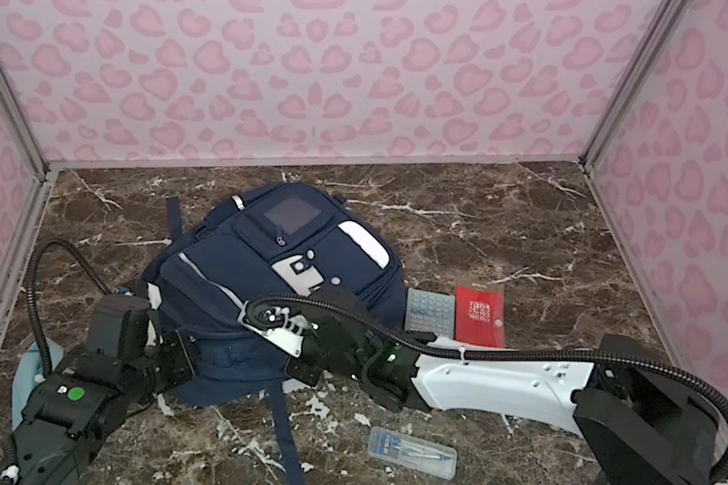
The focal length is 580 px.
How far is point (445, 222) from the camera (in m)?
1.135
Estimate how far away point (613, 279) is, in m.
1.043
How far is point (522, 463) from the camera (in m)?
0.840
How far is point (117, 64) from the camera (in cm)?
108.8
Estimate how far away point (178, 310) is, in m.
0.879
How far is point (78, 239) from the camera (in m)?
1.115
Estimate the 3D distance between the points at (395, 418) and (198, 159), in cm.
67.6
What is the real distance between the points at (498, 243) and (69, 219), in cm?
83.2
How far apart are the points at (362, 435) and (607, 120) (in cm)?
80.5
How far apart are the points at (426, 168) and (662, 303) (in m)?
0.500
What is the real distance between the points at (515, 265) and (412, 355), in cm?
52.9
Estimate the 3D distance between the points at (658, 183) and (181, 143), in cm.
93.3
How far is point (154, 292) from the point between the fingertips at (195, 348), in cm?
10.8
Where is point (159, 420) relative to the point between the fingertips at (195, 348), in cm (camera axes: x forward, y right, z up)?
6.5, -6.5, -12.6
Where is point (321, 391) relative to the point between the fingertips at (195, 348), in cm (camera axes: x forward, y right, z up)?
9.4, 18.5, -9.0
